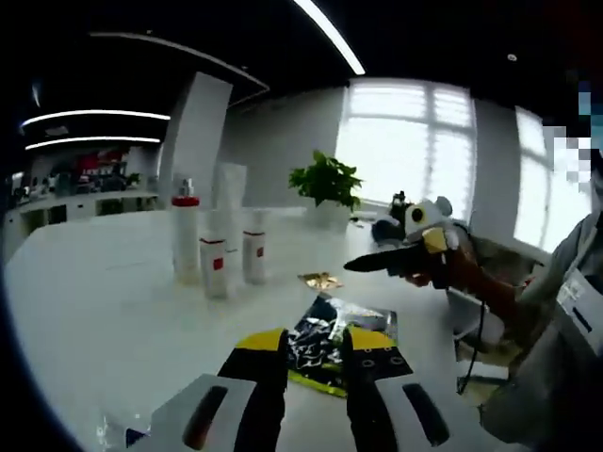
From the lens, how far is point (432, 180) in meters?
1.89

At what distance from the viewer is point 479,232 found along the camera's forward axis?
1620 millimetres

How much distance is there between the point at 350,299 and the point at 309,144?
2.67 metres

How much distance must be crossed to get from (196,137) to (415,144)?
2.85 meters

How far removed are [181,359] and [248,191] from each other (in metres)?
3.35

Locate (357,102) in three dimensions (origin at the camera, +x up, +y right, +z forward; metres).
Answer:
(1.806, 0.623, 2.161)

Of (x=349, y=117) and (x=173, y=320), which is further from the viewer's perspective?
(x=349, y=117)

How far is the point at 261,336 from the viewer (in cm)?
9.4

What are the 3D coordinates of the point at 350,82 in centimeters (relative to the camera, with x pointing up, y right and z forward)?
(219.3, 55.4, 214.9)

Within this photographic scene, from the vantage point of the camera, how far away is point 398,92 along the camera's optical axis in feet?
6.11

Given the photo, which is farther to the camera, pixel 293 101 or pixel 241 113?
pixel 241 113

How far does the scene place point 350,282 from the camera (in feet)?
1.19

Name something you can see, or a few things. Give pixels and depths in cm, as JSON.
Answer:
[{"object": "sachet", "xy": [332, 350], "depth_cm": 18.1}]

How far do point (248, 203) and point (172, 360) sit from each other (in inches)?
131.19

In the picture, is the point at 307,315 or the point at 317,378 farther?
the point at 307,315

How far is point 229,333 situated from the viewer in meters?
0.18

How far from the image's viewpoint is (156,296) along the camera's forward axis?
0.668 feet

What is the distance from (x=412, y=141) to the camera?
6.329ft
